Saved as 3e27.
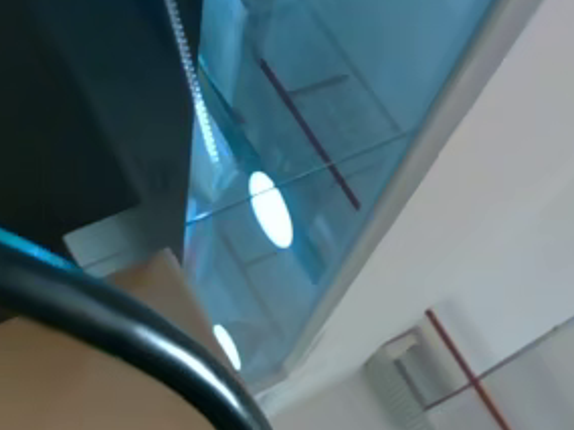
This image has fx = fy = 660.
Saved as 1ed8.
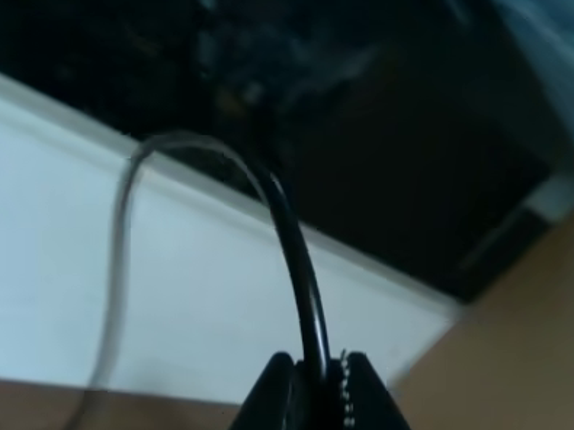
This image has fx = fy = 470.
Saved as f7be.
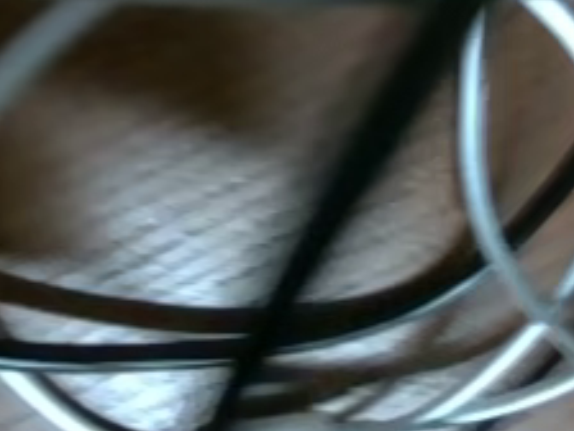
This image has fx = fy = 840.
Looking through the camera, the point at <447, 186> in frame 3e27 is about 1.47 meters away.
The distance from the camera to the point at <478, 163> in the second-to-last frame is 0.89 meters.
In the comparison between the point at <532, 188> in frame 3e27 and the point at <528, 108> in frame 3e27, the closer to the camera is the point at <528, 108> in frame 3e27.
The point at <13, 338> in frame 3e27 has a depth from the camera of 0.88 meters.
